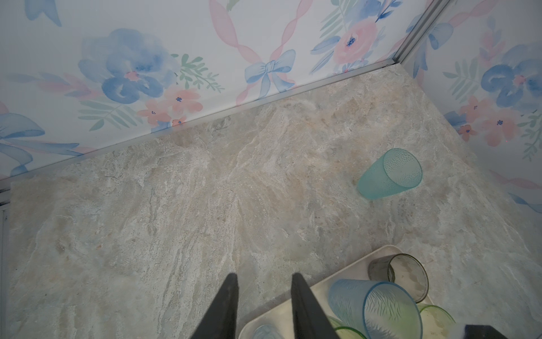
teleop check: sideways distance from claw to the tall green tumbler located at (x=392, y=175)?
I'd say 241 millimeters right.
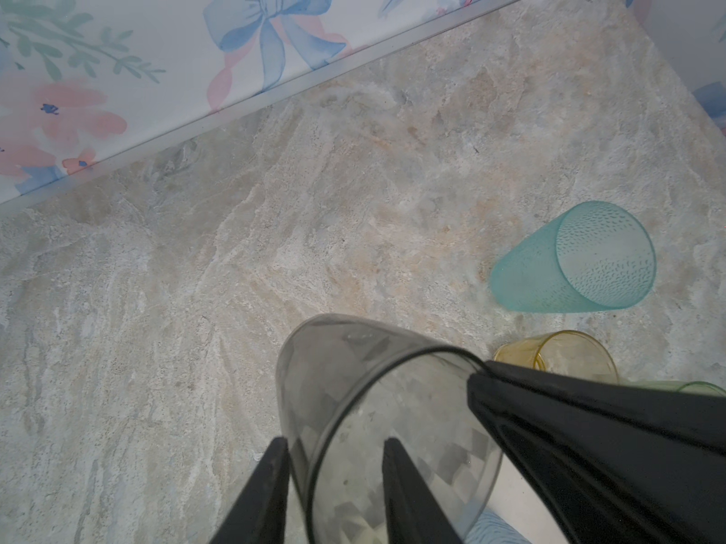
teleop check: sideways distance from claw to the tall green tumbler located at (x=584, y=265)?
I'd say 185 millimeters right.
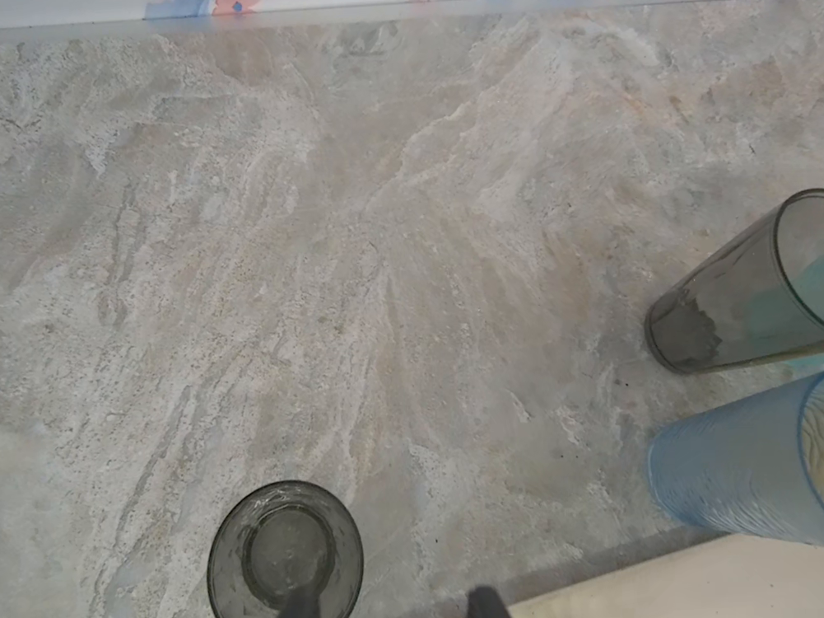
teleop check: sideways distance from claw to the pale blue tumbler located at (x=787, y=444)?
I'd say 187 millimeters right.
